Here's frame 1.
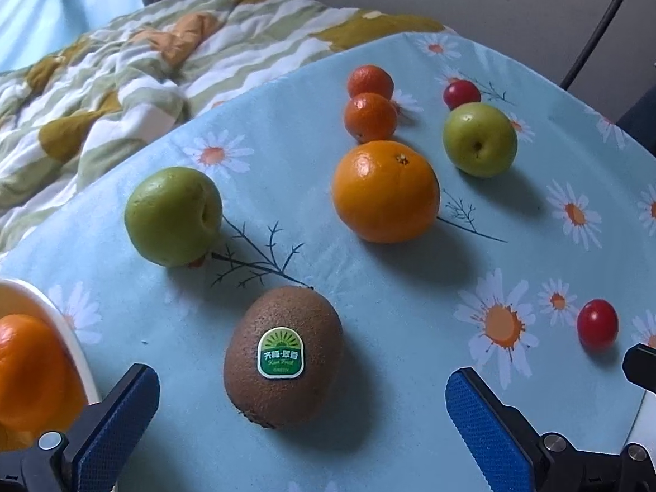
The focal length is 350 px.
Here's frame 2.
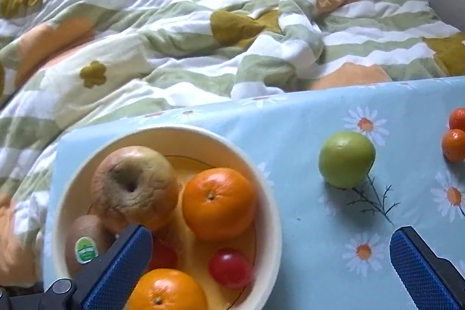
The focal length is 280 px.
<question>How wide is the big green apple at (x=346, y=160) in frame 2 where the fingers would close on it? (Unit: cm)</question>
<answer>About 4.8 cm</answer>
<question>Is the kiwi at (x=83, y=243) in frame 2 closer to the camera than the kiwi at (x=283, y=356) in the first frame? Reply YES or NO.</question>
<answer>NO</answer>
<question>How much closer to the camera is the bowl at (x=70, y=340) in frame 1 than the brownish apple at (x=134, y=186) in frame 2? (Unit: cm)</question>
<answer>5.9 cm</answer>
